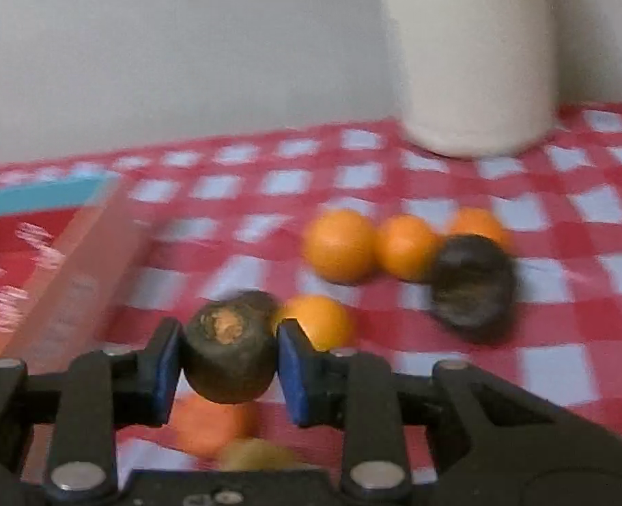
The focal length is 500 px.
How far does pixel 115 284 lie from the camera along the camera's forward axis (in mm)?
283

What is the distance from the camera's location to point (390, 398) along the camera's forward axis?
8.2 centimetres

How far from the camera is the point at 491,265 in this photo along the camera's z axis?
20.8 centimetres

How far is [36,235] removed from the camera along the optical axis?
1.093ft

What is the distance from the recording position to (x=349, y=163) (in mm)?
380

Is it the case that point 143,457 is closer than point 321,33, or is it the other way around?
point 143,457

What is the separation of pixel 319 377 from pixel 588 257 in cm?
20.8

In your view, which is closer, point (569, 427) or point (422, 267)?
point (569, 427)

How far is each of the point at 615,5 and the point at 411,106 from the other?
24.7cm

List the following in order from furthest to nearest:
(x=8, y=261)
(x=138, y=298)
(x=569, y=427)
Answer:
(x=8, y=261), (x=138, y=298), (x=569, y=427)

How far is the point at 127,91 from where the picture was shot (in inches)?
20.14

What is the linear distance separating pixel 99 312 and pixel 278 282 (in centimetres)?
10.0

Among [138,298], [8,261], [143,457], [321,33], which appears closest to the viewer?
[143,457]

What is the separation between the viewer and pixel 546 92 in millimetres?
334

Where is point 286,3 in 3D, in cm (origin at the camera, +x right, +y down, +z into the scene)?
(-1.7, -23.0, 43.4)

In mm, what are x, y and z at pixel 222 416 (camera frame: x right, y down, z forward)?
(-32, 63, 185)

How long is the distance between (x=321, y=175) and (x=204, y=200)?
0.089 metres

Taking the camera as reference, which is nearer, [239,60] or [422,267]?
[422,267]

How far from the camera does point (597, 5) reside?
37.5cm

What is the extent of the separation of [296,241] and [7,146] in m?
0.501

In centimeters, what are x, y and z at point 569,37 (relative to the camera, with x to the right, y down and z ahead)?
(24.9, -18.9, 40.0)

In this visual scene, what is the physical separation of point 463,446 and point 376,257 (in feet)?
0.628

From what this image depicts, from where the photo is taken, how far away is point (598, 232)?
25.9cm
